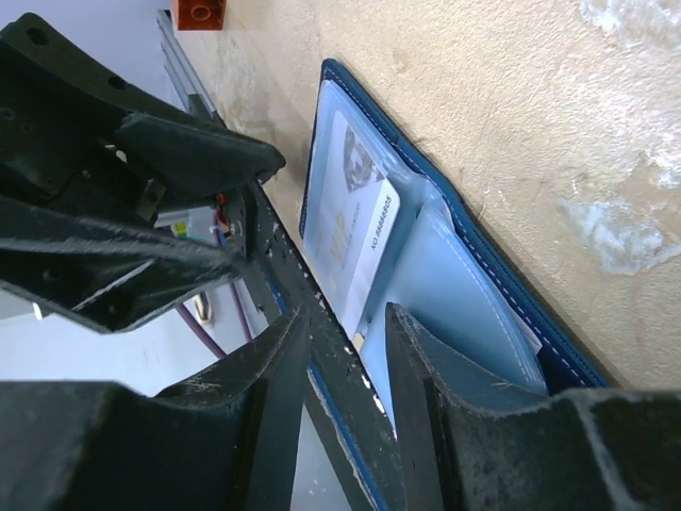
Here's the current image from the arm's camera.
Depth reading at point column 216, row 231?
About 16.7 inches.
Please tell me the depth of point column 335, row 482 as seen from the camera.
About 11.4 inches.
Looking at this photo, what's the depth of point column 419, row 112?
About 5.2 inches.
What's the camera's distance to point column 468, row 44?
About 4.3 inches.
